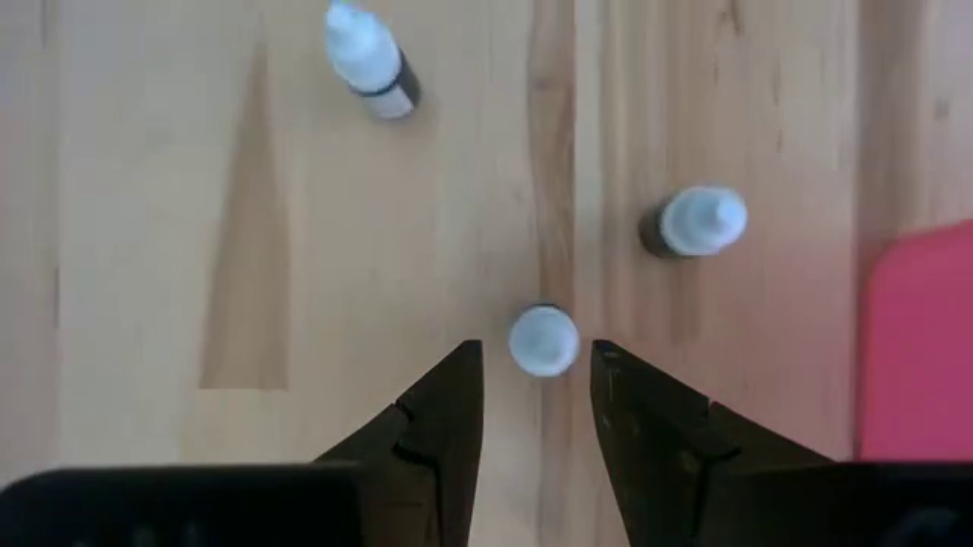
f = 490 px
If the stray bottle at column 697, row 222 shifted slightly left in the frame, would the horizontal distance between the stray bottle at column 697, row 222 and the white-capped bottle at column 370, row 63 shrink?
yes
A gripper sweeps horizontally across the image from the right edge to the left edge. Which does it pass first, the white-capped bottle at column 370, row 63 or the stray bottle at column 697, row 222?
the stray bottle
